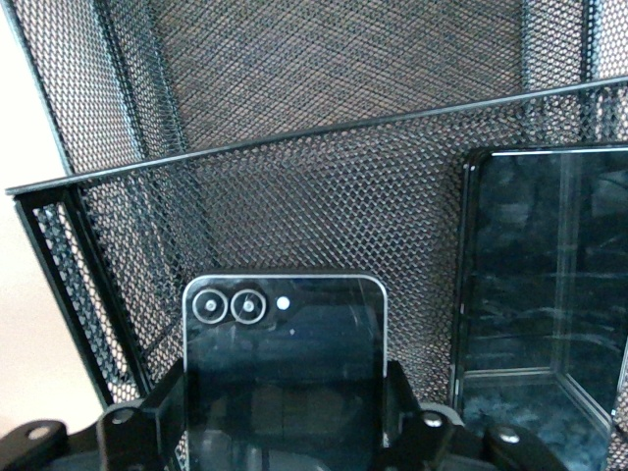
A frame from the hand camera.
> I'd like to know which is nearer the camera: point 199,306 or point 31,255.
Point 199,306.
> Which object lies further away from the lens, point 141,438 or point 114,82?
Point 114,82.
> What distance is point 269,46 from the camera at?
9.8 inches.
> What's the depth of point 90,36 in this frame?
6.8 inches.
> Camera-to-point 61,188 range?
5.2 inches.
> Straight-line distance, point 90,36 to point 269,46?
4.3 inches.
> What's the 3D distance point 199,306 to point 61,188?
2.5 inches.
